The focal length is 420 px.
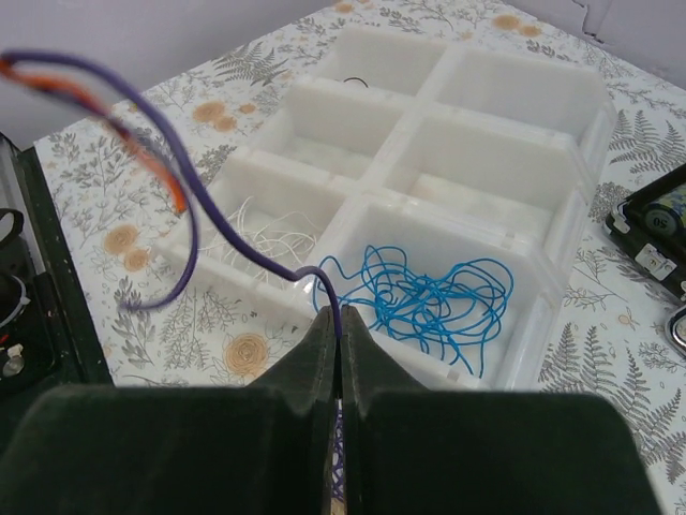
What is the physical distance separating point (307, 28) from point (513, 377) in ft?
2.005

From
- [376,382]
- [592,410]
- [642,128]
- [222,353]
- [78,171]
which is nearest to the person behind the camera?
[592,410]

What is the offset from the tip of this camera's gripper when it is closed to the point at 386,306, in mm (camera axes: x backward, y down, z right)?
(-225, 20, 39)

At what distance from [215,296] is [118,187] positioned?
0.731 ft

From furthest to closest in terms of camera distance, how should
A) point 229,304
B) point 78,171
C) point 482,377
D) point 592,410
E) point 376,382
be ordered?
1. point 78,171
2. point 229,304
3. point 482,377
4. point 376,382
5. point 592,410

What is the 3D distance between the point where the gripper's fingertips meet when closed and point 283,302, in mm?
170

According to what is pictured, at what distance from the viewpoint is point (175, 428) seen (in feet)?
0.103

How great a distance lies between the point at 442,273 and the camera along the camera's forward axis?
0.371m

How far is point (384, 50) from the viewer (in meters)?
0.507

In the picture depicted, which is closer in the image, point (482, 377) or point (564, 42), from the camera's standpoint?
point (482, 377)

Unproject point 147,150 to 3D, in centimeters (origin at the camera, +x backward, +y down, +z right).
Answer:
(-53.6, -14.3, -25.1)

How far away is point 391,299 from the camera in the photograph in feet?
1.232

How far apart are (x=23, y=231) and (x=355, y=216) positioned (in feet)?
1.365

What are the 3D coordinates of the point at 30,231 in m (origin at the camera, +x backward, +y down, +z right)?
(-0.498, -0.037, -0.374)

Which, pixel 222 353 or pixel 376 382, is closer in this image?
pixel 376 382

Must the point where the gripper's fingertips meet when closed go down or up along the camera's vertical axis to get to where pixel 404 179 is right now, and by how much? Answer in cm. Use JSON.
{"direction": "up", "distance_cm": 10.1}

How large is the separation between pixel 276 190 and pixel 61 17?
428 mm

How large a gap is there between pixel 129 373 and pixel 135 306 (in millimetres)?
70

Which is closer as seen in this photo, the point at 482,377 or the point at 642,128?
the point at 482,377

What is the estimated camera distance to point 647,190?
1.256ft

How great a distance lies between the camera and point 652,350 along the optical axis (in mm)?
341

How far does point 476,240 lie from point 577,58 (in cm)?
40.0

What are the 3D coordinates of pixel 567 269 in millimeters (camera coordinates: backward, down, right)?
(-350, 6, 187)

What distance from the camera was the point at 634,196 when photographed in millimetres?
381

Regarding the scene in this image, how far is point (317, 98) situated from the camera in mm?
454

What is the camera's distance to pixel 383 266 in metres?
0.390

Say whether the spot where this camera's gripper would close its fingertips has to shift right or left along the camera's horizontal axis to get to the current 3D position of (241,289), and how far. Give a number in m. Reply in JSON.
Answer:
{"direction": "left", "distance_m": 0.078}
